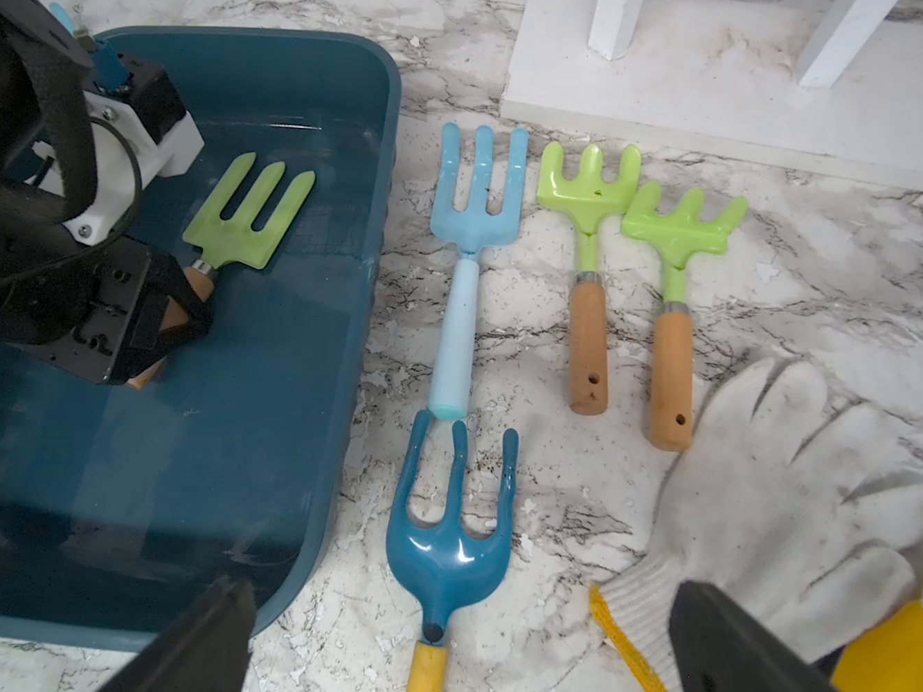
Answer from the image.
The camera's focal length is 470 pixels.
Question: can u tell if the storage box at (104, 486) is left or right of gripper
Answer: Left.

Question: Please say distance from gripper finger tip until the dark-blue fork at (446, 550). Give it in cm. A rough figure will do.
Answer: 17 cm.

Question: How far should the end effector advance along its axis to be level with the storage box at (104, 486) (cm)? A rough figure will do.
Answer: 15 cm.

